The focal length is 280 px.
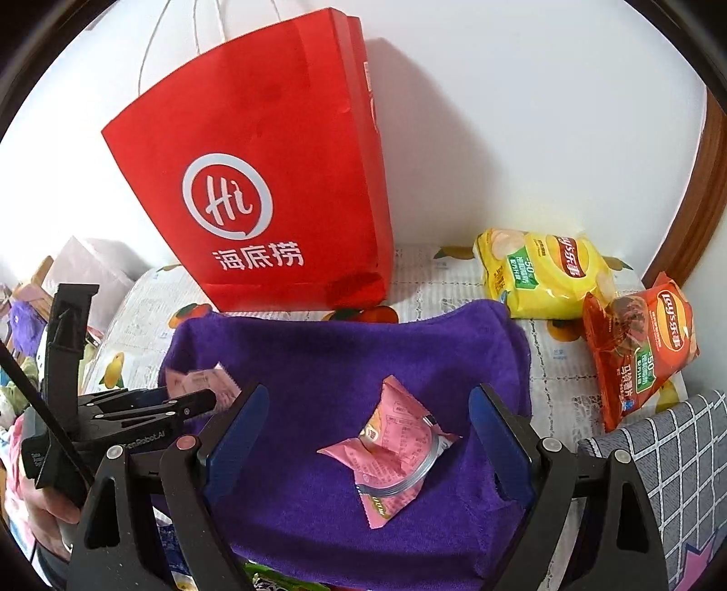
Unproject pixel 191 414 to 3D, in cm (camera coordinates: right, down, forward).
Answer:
(-13.8, 8.1, 17.5)

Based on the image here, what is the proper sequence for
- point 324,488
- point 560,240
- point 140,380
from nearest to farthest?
point 324,488, point 560,240, point 140,380

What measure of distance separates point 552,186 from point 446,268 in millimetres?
172

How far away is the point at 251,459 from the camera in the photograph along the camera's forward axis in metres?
0.205

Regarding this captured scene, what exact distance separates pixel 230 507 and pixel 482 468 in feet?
0.689

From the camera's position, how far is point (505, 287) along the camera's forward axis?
235mm

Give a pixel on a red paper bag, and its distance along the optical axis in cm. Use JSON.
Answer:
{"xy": [268, 190], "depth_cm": 18.2}

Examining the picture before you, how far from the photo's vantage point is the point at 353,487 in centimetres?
18.5

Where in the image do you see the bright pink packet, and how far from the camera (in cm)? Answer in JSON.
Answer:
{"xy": [393, 448], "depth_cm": 16.4}

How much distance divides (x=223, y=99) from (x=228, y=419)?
18.2cm

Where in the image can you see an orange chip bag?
(636, 355)

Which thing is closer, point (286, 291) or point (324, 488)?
point (324, 488)

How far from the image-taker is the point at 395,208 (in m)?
0.317

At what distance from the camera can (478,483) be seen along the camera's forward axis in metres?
0.161

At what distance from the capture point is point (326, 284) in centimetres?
26.2

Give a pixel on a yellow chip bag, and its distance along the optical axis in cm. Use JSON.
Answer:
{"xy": [545, 272], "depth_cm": 23.7}

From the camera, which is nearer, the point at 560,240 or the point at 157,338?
the point at 560,240

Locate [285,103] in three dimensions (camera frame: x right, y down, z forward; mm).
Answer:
(-51, -124, 131)

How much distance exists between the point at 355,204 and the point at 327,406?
166 millimetres

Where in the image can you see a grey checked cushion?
[673,459]

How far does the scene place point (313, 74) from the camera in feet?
0.381

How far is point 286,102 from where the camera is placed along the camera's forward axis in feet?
0.428
